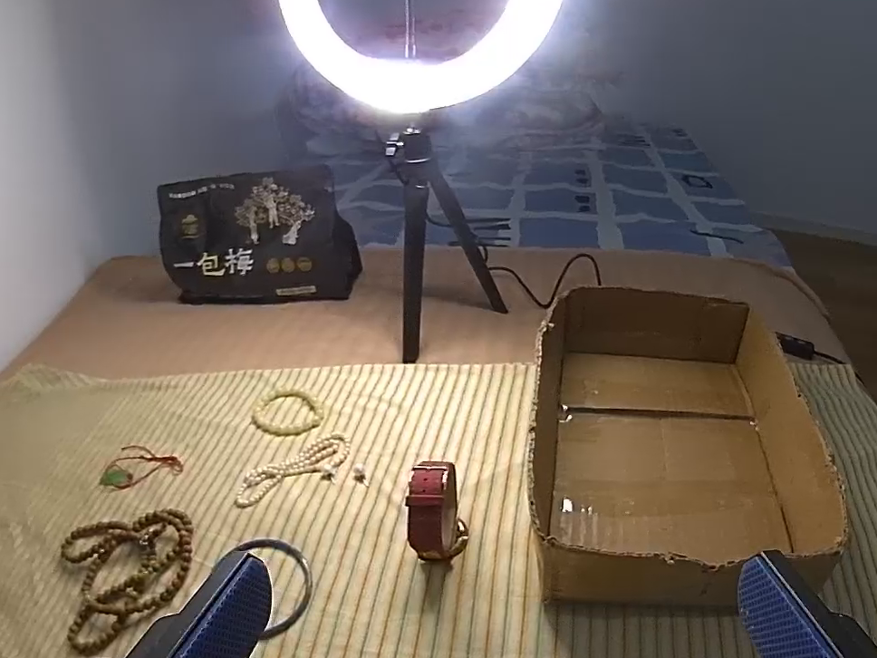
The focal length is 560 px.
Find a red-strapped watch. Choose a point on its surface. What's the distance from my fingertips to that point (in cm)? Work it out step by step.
Where the fingertips would meet: pixel (509, 546), depth ≈ 12.9 cm
Red-strapped watch: pixel (433, 528), depth ≈ 28.6 cm
Forward = object depth - fingertip depth = 28.6 - 12.9 = 15.7 cm
Right of the fingertips ≈ -3.8 cm
Down from the fingertips ≈ 3.5 cm
Total distance = √(forward² + right² + down²) = √(15.7² + (-3.8)² + 3.5²) = 16.5 cm
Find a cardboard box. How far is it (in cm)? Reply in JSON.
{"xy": [679, 455], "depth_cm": 37.0}
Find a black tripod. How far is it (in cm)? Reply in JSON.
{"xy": [413, 156], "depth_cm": 43.9}
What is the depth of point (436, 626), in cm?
27.9
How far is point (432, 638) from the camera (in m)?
0.274
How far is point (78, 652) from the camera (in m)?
0.242
